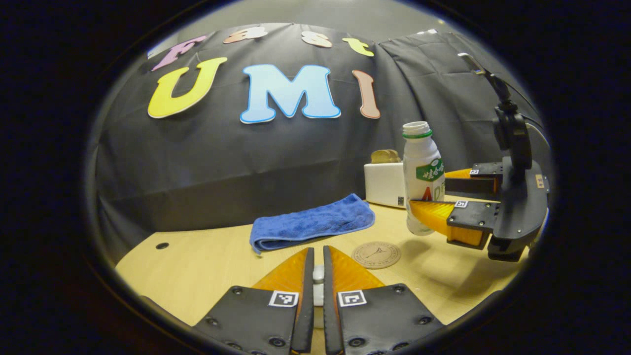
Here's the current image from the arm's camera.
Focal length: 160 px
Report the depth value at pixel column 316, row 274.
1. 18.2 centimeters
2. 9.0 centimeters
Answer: 2.
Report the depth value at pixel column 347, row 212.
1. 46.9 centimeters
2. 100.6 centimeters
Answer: 1.
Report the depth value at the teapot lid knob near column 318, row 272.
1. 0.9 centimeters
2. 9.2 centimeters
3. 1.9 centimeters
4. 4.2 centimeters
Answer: 2.
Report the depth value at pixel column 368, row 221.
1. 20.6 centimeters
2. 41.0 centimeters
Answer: 2.
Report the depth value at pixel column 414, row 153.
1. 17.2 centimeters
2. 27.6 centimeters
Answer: 1.
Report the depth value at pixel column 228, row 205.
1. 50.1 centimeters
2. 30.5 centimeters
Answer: 1.
